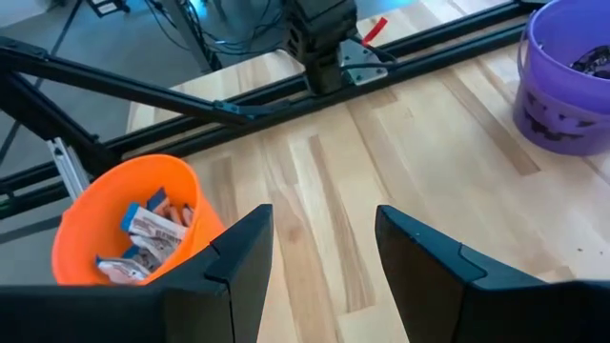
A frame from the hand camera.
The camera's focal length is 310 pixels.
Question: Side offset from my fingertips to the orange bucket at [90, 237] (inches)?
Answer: My estimate is 9.0 in left.

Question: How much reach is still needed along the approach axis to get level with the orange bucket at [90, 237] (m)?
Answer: Approx. 0.175 m.

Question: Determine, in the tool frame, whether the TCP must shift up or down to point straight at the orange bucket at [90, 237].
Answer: The gripper should go down.

